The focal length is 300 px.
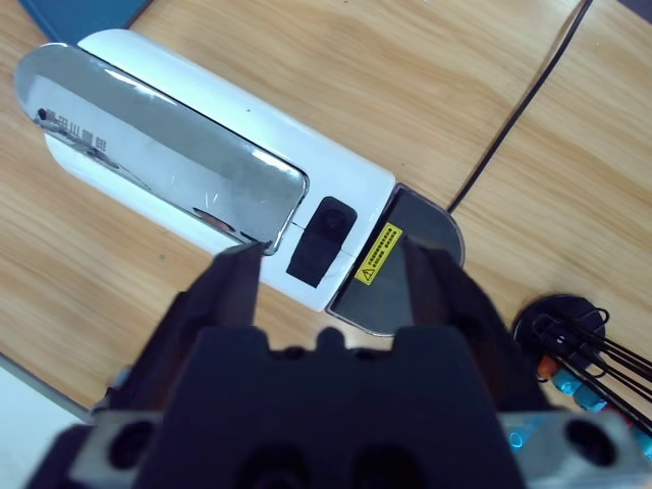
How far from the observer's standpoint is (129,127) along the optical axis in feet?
0.51

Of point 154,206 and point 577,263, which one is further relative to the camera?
point 577,263

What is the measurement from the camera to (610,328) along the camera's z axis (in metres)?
0.37

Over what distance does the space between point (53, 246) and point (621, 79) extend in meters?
0.74

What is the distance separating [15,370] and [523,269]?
0.74 m

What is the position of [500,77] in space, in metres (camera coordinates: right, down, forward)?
(0.186, -0.201, 0.334)

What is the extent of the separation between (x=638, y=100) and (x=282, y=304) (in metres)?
0.48

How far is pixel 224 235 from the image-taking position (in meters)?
0.17

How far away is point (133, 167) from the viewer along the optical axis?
0.16 meters

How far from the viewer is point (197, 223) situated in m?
0.17

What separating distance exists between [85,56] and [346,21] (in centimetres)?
28.4

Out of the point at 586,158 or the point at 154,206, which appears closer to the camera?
the point at 154,206

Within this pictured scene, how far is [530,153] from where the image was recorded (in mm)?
344

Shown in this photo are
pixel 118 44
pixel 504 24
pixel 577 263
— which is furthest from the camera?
pixel 577 263

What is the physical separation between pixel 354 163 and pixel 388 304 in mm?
101

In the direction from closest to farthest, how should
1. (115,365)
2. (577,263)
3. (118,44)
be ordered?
(118,44), (577,263), (115,365)

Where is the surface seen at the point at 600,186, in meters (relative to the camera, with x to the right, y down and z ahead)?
(0.307, -0.083, 0.343)

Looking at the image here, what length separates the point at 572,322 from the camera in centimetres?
35.1

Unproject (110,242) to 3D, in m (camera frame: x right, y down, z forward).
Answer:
(-0.298, -0.021, 0.403)

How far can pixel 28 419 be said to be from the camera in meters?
0.46

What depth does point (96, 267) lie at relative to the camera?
410 millimetres

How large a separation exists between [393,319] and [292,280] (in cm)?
8.7

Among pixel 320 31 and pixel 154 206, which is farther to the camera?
pixel 320 31
